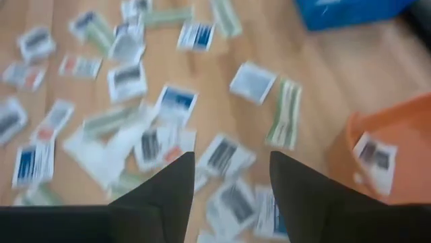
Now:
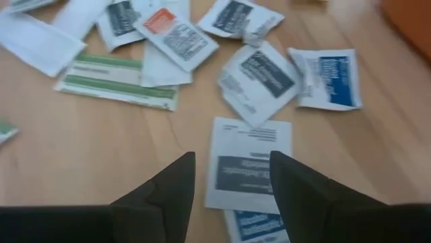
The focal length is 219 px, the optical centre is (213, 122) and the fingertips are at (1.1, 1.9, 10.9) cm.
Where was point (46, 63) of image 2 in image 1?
[103, 176]
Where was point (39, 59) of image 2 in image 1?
[99, 173]
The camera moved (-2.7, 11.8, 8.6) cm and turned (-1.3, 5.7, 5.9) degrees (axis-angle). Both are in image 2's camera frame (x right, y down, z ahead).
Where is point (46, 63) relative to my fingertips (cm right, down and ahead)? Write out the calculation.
In image 1: (103, 176)
Lens distortion: small
Corrected for the turn = (103, 176) rotated by (1.3, -5.7, -5.9) degrees = (81, 186)
Shift in y = 186 − 63 = 123 px
Pixels from centre = 186 − 122 = 64 px
Depth = (focal length × move down − pixels from centre × move ahead) ÷ shift = (219 × 11.8 − 64 × 8.6) ÷ 123 = (2584.2 − 550.4) ÷ 123 = 2033.8 ÷ 123 = 16.5 cm
Right of the camera ≈ -12.8 cm
Down from the camera ≈ -4.5 cm
Offset = (right, down, depth) − fingertips = (-12.8, -4.5, 16.5) − (1.1, 1.9, 10.9) = (-13.9, -6.4, 5.6) cm
Is that point where the fingertips would close? no
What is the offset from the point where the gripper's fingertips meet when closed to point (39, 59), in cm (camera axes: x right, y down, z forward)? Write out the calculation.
In image 1: (99, 173)
Lens distortion: small
Corrected for the turn = (99, 173) rotated by (1.3, -5.7, -5.9) degrees = (77, 184)
Shift in y = 184 − 59 = 125 px
Pixels from centre = 184 − 122 = 62 px
Depth = (focal length × move down − pixels from centre × move ahead) ÷ shift = (219 × 11.8 − 62 × 8.6) ÷ 125 = (2584.2 − 533.2) ÷ 125 = 2051 ÷ 125 = 16.4 cm
Right of the camera ≈ -13.2 cm
Down from the camera ≈ -4.8 cm
Offset = (right, down, depth) − fingertips = (-13.2, -4.8, 16.4) − (1.1, 1.9, 10.9) = (-14.3, -6.7, 5.5) cm
Is that point where the fingertips would close? no
